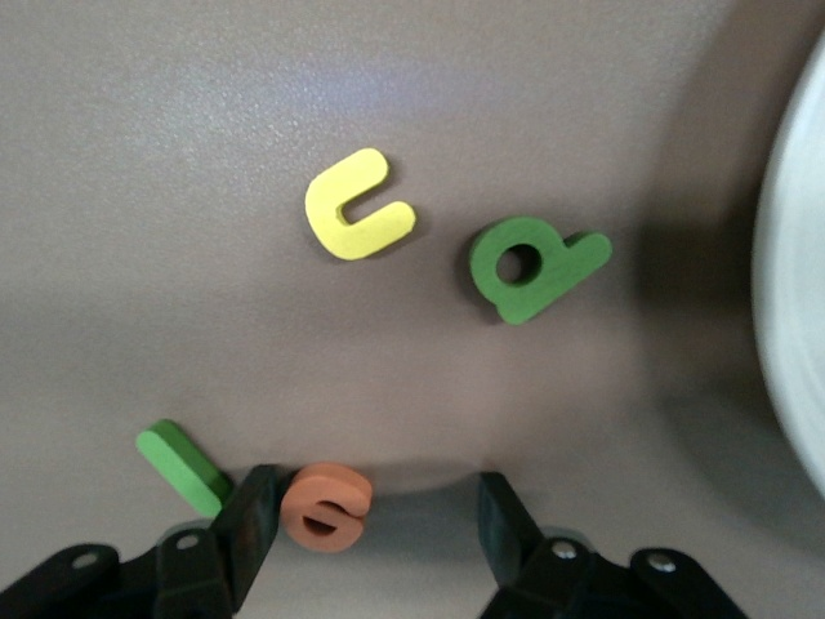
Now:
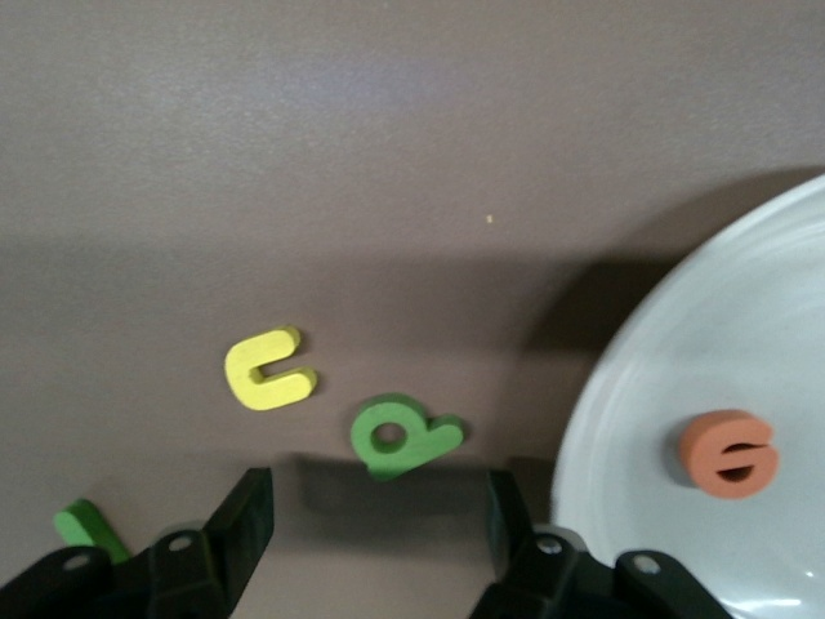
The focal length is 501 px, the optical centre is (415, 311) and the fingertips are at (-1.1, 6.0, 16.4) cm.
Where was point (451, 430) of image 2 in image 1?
[597, 240]
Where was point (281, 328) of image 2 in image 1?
[367, 146]
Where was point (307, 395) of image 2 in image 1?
[411, 227]
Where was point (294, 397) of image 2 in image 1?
[396, 234]
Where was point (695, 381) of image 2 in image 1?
out of view
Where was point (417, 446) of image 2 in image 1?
[556, 270]
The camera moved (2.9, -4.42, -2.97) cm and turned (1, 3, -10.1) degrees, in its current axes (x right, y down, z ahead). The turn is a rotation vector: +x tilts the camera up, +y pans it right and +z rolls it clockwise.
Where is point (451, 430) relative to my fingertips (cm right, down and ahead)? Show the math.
Same point in image 1: (597, 240)
Lens distortion: small
Without the rotation = (597, 240) rotated by (-1, -3, 10.1) degrees = (576, 280)
Disparity in y = 280 - 430 = -150 px
Pixels from centre = 280 - 311 = -31 px
Depth = (focal length * move down - pixels from centre * move ahead) / disparity = (501 * (-4.42) - (-31) * (-2.97)) / (-150) = (-2214.42 - 92.07) / (-150) = -2306.49 / (-150) = 15.4 cm
Right of the camera = (x - centre x) * depth / focal length = (451 - 415) * 15.4 / 501 = 1.1 cm
Down from the camera = (y - centre y) * depth / focal length = (430 - 311) * 15.4 / 501 = 3.7 cm
Offset = (right, down, depth) - fingertips = (1.1, 3.7, 15.4) - (-1.1, 6.0, 16.4) = (2.2, -2.3, -1.0) cm
Would the fingertips close on that exact spot? no
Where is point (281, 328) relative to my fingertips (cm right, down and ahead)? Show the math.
Same point in image 1: (367, 146)
Lens distortion: small
Without the rotation = (367, 146) rotated by (-1, -3, 10.1) degrees = (370, 147)
Disparity in y = 147 - 328 = -181 px
Pixels from centre = 147 - 311 = -164 px
Depth = (focal length * move down - pixels from centre * move ahead) / disparity = (501 * (-4.42) - (-164) * (-2.97)) / (-181) = (-2214.42 - 487.08) / (-181) = -2701.5 / (-181) = 14.9 cm
Right of the camera = (x - centre x) * depth / focal length = (281 - 415) * 14.9 / 501 = -4.0 cm
Down from the camera = (y - centre y) * depth / focal length = (328 - 311) * 14.9 / 501 = 0.5 cm
Offset = (right, down, depth) - fingertips = (-4.0, 0.5, 14.9) - (-1.1, 6.0, 16.4) = (-2.9, -5.5, -1.5) cm
Would the fingertips close on that exact spot? no
